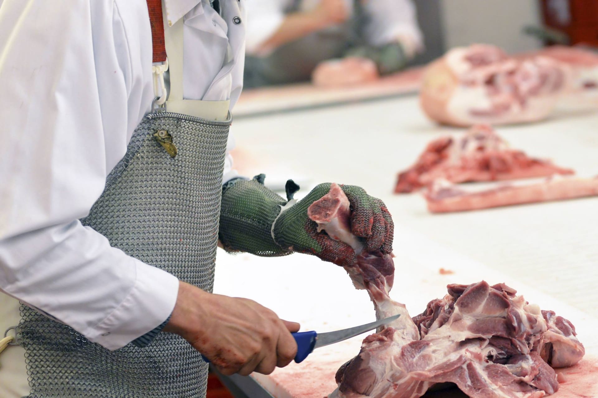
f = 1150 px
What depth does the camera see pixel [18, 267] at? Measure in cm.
About 123.3 cm from the camera.
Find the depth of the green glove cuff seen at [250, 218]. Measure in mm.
I'd say 1613 mm.
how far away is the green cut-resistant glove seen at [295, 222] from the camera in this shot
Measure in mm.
Estimated at 1514 mm.
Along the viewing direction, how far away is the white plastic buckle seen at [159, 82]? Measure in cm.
Roughly 138.1 cm from the viewpoint.
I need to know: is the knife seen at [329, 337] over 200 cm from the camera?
No
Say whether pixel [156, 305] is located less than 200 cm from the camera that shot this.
Yes
